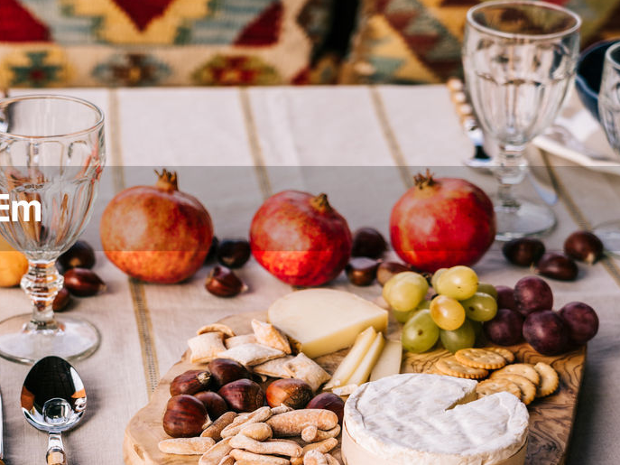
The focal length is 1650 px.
Q: How far is the spoon at column 56, row 417 from point column 559, row 66 in m? Digits only.
A: 0.57
Q: Say how far the wine glass at column 63, row 201 is from point column 504, row 314. Measure in m. Digits only.
A: 0.33
Q: how far apart point column 587, row 134 and point column 457, row 221
Measure in m. Digits only.
A: 0.33
